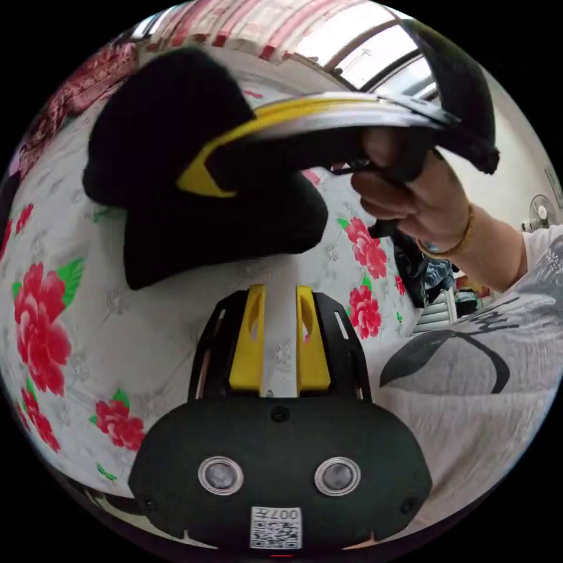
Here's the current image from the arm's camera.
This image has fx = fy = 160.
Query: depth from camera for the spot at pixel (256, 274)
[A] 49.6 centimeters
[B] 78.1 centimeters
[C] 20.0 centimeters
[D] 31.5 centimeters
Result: [C] 20.0 centimeters
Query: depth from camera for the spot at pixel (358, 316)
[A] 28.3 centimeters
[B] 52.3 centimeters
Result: [A] 28.3 centimeters
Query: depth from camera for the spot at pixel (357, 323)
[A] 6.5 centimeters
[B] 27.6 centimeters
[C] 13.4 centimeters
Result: [B] 27.6 centimeters
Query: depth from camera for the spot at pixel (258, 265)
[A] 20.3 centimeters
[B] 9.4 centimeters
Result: [A] 20.3 centimeters
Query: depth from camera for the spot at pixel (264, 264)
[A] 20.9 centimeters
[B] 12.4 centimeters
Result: [A] 20.9 centimeters
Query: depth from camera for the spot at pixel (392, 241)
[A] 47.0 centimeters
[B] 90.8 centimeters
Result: [A] 47.0 centimeters
